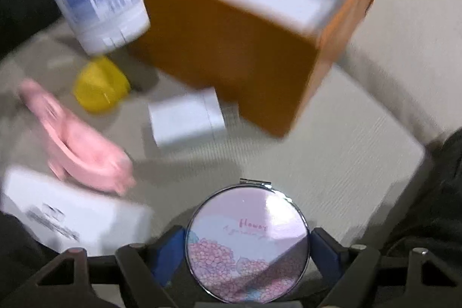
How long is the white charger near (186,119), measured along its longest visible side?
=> 5.3 centimeters
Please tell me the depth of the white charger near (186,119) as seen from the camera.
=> 20.1 centimeters
